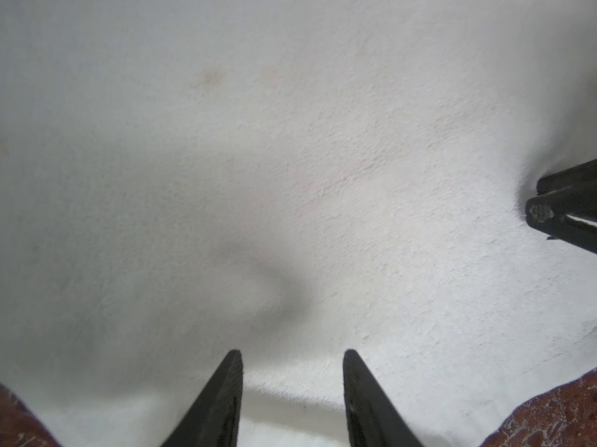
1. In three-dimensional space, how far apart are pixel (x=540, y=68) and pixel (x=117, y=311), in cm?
23.3 centimetres
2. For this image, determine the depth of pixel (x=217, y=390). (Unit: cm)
7.2 centimetres
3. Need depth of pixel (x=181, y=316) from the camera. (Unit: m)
0.111 metres
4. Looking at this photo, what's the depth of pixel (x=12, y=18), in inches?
3.2 inches
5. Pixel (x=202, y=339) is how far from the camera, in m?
0.115 metres
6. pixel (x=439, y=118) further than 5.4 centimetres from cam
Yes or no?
yes
